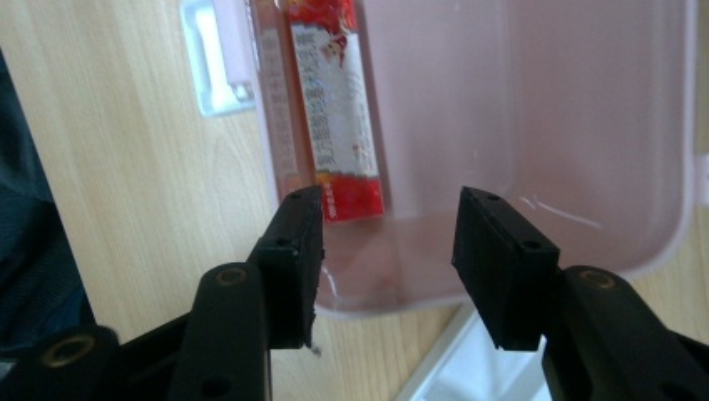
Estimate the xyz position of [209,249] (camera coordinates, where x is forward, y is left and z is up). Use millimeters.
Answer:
(266, 105, -36)

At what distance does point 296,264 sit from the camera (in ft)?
0.247

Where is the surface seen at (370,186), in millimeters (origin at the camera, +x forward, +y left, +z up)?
(245, -11, 9)

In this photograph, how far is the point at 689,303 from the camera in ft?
0.935

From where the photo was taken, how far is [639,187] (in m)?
0.168

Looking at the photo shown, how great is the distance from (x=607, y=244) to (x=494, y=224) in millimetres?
122

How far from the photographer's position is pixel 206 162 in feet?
0.839

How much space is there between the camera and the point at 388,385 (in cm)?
29.1

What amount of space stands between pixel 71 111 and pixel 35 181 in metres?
0.070

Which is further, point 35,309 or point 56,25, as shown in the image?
point 35,309

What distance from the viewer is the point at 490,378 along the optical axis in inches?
11.50

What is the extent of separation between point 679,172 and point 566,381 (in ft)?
0.433

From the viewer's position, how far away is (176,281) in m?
0.269

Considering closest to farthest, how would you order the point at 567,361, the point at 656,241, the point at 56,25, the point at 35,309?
the point at 567,361, the point at 656,241, the point at 56,25, the point at 35,309

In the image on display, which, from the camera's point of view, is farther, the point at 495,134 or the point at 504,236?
the point at 495,134

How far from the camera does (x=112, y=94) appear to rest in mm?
246

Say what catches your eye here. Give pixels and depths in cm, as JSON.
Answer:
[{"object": "red-and-white printed sachet", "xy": [338, 101], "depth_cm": 23.8}]

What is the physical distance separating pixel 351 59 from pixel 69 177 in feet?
0.704
